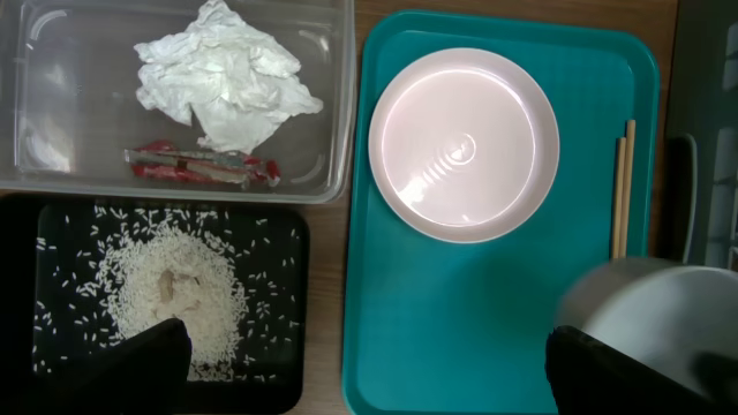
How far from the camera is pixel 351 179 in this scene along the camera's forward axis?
0.370 m

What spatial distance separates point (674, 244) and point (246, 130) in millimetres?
444

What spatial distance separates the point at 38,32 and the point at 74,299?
0.249m

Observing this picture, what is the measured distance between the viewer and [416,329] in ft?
1.244

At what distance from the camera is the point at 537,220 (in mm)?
387

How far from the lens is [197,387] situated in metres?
0.363

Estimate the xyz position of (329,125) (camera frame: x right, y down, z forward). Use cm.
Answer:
(-4.0, -8.2, 36.6)

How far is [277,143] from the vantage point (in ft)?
1.180

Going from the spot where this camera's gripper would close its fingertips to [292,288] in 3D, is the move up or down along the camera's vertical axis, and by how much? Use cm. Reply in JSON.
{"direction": "down", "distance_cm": 4.5}

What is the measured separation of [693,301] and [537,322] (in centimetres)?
17.9

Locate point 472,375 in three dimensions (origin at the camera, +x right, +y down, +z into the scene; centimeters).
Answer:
(10.5, 17.2, 38.5)

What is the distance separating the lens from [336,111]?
0.366 m

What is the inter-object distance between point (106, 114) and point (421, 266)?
335 millimetres

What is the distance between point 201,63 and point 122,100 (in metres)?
0.095

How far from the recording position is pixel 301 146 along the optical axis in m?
0.363

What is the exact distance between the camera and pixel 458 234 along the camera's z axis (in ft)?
1.225

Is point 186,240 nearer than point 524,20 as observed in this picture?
Yes

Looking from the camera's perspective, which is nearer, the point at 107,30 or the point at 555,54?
the point at 107,30

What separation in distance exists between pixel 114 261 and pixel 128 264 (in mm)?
13

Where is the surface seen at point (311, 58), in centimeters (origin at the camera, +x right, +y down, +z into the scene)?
(-5.7, -14.6, 36.3)

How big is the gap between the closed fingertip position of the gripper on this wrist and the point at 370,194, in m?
0.281

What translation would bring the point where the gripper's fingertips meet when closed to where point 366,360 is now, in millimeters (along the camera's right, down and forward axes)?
(-3, 118, 280)

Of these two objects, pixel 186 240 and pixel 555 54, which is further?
pixel 555 54

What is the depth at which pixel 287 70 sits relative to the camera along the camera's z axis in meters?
0.343

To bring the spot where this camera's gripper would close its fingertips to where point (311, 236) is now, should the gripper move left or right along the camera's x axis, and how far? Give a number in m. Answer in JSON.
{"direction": "left", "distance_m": 0.056}
